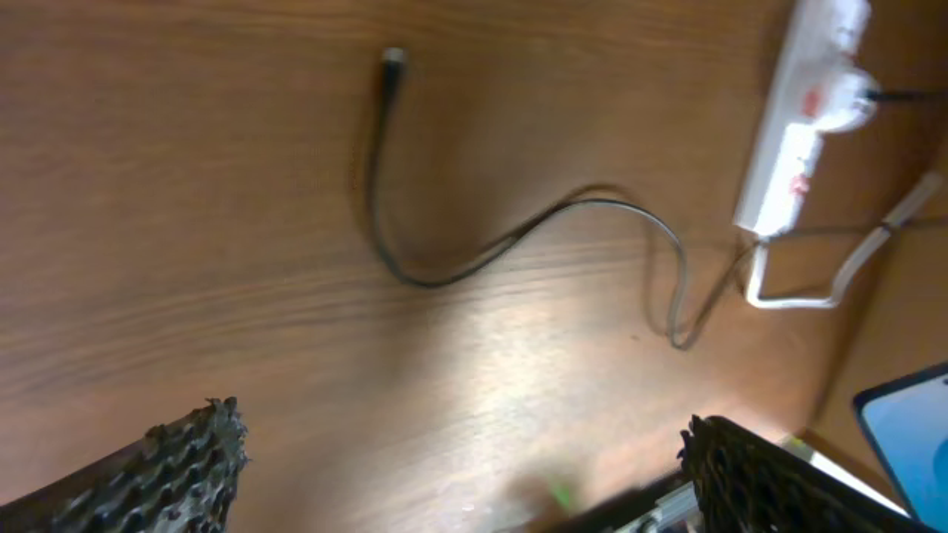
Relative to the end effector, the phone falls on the right.
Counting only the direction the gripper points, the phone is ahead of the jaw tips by 95mm.
